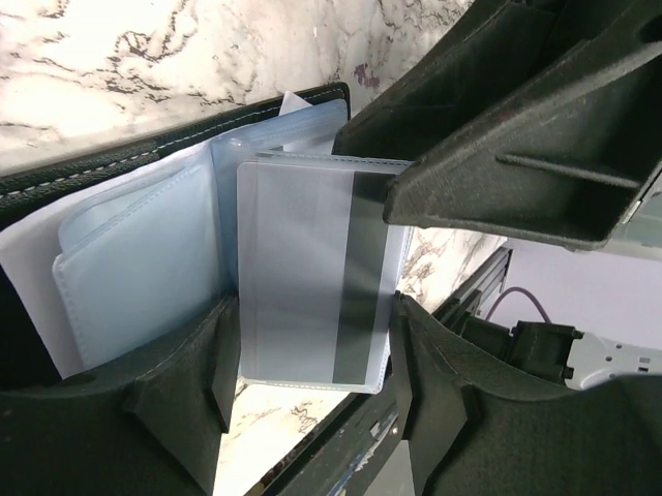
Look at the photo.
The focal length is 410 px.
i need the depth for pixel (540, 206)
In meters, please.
0.132 m
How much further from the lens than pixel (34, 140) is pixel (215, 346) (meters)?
0.020 m
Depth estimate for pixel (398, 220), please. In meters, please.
0.115 m
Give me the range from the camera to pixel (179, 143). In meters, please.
0.118 m
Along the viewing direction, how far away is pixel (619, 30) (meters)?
0.104 m
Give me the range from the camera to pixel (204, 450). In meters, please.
0.101 m
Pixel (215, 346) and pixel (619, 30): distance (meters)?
0.135 m
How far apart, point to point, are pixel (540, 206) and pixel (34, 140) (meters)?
0.141 m
